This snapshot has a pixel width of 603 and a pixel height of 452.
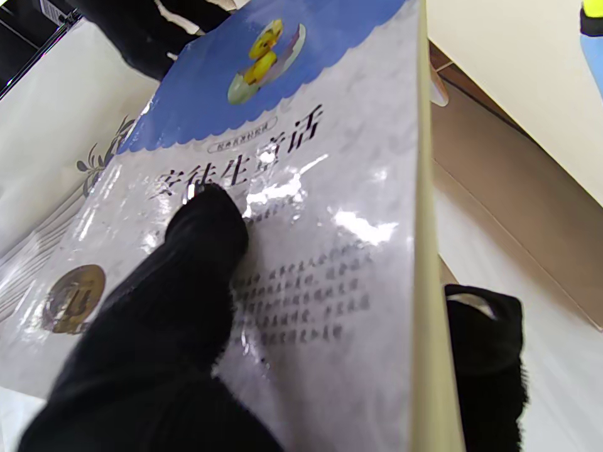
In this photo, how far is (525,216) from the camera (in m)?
0.446

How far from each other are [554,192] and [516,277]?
115 millimetres

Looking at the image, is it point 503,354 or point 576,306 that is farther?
point 576,306

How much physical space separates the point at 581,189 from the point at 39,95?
1.059 m

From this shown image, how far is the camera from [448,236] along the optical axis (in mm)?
478

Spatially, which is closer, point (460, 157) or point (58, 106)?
point (460, 157)

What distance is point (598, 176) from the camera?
35.9 cm

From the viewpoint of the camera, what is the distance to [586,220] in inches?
16.70

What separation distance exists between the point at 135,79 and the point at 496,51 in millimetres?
734

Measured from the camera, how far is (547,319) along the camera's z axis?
42.5cm

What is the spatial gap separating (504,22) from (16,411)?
837mm

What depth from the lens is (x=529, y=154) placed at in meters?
0.465

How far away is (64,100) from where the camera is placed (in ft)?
2.568

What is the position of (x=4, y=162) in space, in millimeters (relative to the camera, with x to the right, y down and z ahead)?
(-703, -151, 763)

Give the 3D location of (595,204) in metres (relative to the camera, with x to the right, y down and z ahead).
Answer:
(0.345, -0.024, 0.424)

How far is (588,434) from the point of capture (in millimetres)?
405

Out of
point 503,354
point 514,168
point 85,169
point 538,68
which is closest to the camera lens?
point 503,354
